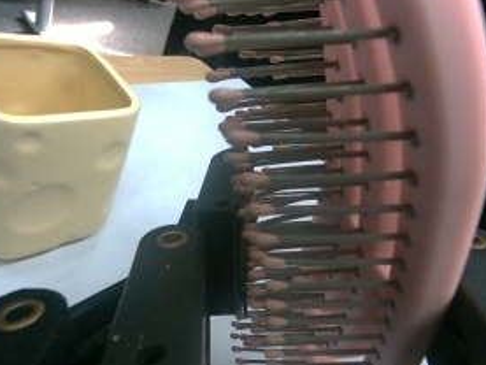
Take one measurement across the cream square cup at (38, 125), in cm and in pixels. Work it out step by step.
Real size ≈ 12.9 cm
Opposite edges: (36, 37), (42, 249)
Size in the image = √((42 - 36)² + (249 - 37)²) = 212 px
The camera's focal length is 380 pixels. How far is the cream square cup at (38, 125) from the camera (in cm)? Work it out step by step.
Distance from the camera = focal length × real size / size in the image = 380 × 12.9 / 212 = 23.1 cm
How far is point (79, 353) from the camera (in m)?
0.061
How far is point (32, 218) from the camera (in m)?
0.213
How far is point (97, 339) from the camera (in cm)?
6.4
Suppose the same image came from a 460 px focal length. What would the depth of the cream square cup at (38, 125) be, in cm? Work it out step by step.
Distance from the camera = focal length × real size / size in the image = 460 × 12.9 / 212 = 28.0 cm
